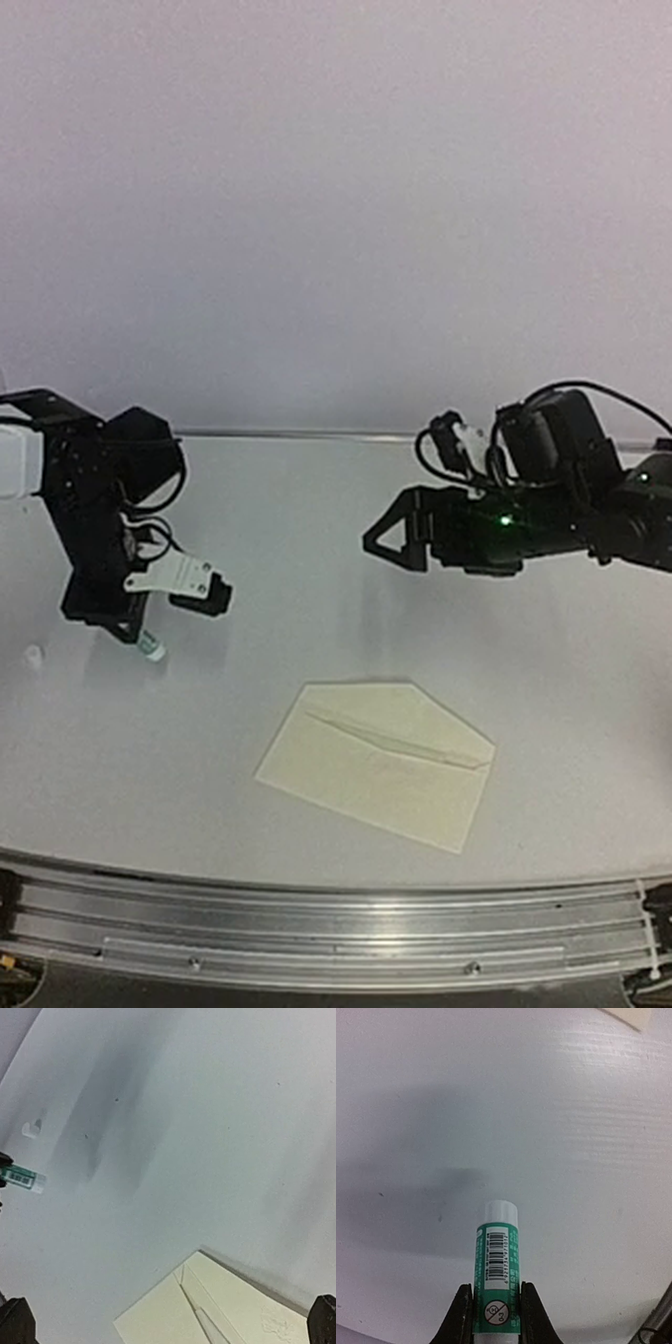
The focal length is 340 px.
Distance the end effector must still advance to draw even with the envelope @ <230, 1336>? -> 0.102 m.
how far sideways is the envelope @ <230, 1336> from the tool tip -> 0.052 m right.
